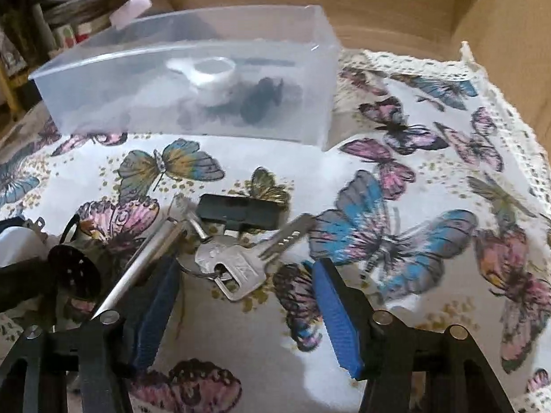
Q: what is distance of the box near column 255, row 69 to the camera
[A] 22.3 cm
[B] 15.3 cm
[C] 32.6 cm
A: B
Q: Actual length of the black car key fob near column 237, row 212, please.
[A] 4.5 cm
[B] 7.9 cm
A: A
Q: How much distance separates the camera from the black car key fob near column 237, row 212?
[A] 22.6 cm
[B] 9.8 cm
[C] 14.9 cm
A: C
